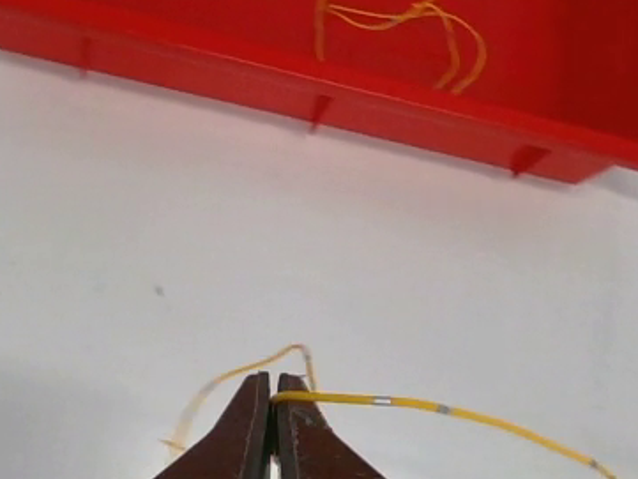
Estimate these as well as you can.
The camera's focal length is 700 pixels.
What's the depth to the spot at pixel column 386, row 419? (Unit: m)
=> About 0.418 metres from the camera.
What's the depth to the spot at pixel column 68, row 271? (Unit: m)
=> About 0.389 metres from the camera.
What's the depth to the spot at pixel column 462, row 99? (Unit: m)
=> About 0.411 metres from the camera.
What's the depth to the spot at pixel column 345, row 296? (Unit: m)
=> About 0.436 metres from the camera.
